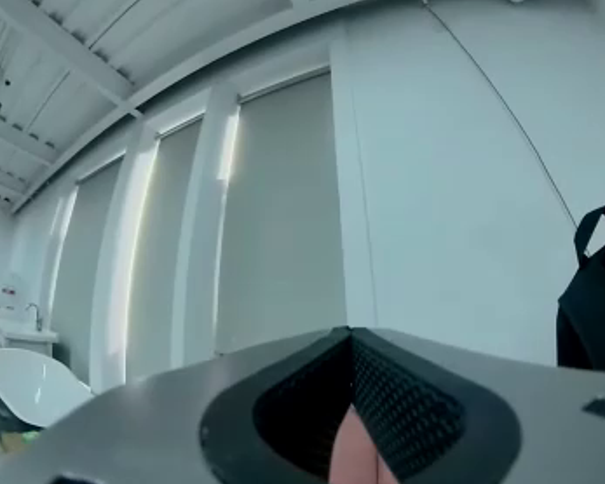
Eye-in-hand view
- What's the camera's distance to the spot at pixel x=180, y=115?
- 195.2 cm
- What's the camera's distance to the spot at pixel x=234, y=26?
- 140.9 cm
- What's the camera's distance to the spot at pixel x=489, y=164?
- 75.2 cm
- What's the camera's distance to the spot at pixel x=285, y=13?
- 119.5 cm
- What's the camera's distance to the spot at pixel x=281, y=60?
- 142.5 cm
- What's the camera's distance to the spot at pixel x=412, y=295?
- 81.6 cm
